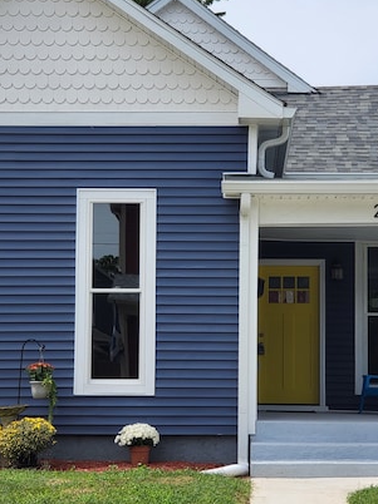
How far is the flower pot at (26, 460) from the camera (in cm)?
1118.8
